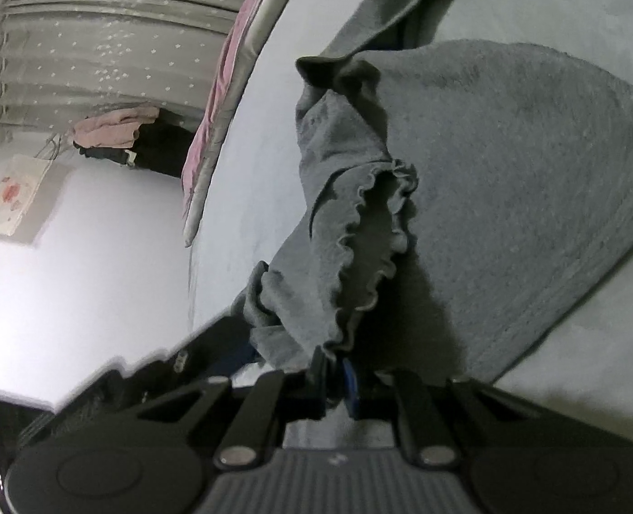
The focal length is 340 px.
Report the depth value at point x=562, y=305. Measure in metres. approx. 0.088 metres
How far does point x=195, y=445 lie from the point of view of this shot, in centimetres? approx. 5.8 centimetres
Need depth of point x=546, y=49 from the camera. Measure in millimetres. approx. 92 millimetres
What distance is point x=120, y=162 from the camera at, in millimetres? approx. 2272 millimetres
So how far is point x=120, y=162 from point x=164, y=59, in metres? approx. 0.861 metres
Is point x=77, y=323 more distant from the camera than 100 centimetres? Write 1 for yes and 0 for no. 1
